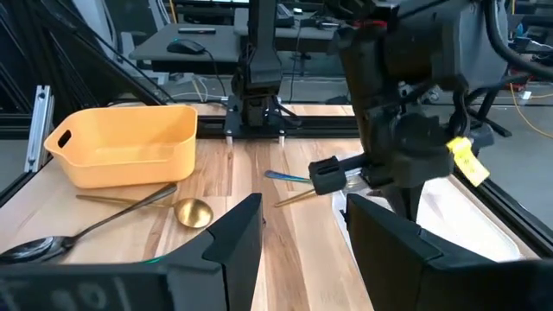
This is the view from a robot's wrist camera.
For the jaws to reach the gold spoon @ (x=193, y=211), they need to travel 13.5 cm to the left, 15.4 cm down and 24.1 cm forward.
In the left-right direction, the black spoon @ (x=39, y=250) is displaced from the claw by 28.8 cm to the left.
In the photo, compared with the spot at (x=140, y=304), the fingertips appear higher.
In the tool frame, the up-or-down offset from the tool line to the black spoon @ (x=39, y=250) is 15.8 cm down.
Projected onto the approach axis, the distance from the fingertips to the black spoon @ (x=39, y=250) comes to 16.2 cm.
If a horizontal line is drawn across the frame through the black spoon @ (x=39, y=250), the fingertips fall above it.
